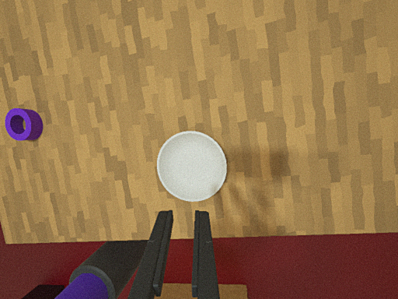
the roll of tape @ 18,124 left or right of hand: left
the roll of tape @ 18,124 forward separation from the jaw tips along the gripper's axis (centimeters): 21.7
